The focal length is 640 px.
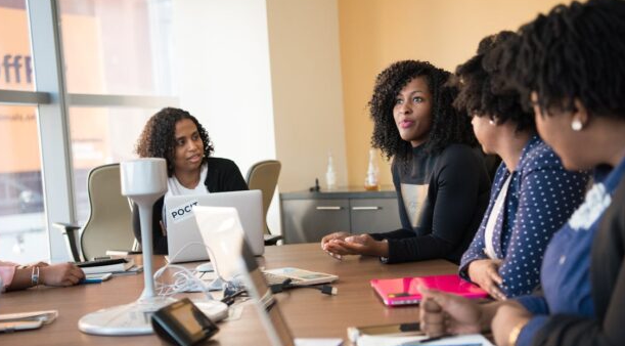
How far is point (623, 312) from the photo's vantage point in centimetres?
87

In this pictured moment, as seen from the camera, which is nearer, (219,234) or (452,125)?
(219,234)

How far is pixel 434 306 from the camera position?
1.26m

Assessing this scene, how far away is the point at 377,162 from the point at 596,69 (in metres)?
3.98

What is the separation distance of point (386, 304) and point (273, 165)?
2.49m

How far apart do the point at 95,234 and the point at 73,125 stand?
120 centimetres

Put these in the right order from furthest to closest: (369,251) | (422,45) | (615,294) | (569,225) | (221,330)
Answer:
(422,45) > (369,251) > (221,330) > (569,225) > (615,294)

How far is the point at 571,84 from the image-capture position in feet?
3.19

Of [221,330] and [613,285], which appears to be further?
[221,330]

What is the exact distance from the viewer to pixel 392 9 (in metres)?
4.85

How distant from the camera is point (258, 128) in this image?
15.4 feet

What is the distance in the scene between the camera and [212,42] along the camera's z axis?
16.0 ft

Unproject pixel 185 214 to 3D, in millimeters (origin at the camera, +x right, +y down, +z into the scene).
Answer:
(-446, 146, 2259)

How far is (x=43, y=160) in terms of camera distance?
4.56 metres

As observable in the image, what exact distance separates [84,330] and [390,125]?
4.97 feet

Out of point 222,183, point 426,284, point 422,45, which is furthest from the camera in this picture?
point 422,45

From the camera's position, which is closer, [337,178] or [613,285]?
[613,285]

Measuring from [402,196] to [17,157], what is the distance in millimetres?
3018

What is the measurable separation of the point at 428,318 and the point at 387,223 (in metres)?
3.07

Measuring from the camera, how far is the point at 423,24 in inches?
185

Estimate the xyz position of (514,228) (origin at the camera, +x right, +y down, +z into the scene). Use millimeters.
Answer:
(486, 135, 1531)

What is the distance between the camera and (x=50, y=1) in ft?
14.7

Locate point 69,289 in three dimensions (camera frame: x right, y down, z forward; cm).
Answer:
(-79, 38, 210)
